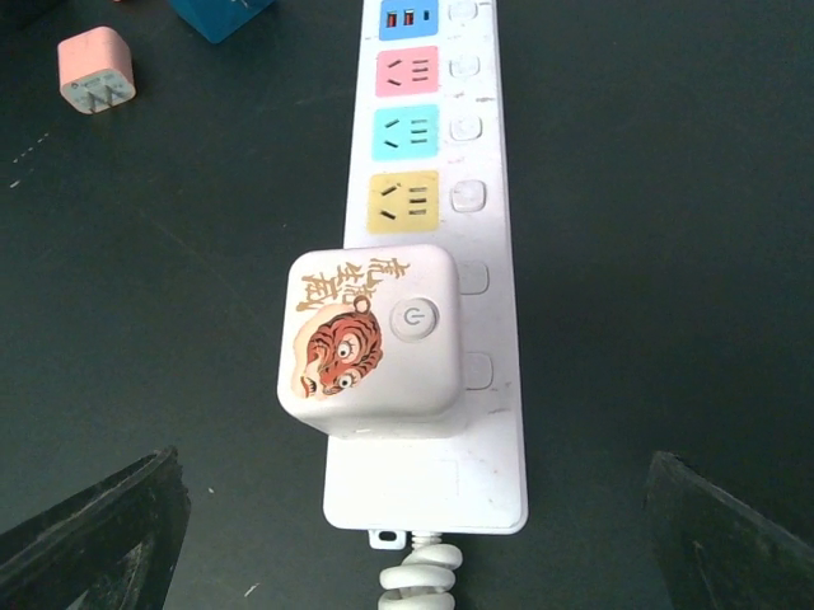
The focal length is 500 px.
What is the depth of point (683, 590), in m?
0.082
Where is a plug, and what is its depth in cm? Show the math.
Pixel: (372, 356)
Edges: (282, 341), (461, 341)
Size in pixels = 461 - 282 = 179 px
True size ≈ 5.5 cm
Depth = focal length × true size / size in pixels = 500 × 5.5 / 179 = 15.4 cm
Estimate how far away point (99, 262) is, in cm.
29.2
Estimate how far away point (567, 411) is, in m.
0.219
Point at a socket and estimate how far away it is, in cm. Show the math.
Pixel: (402, 202)
Edges: (368, 202), (438, 202)
Size in pixels = 438 - 368 = 70 px
True size ≈ 3.4 cm
Depth = focal length × true size / size in pixels = 500 × 3.4 / 70 = 24.3 cm
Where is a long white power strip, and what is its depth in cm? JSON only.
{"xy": [427, 123], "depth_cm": 25.2}
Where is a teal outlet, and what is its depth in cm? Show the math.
Pixel: (405, 132)
Edges: (374, 135), (437, 131)
Size in pixels = √((437 - 374)² + (135 - 131)²) = 63 px
True size ≈ 3.3 cm
Depth = focal length × true size / size in pixels = 500 × 3.3 / 63 = 26.2 cm
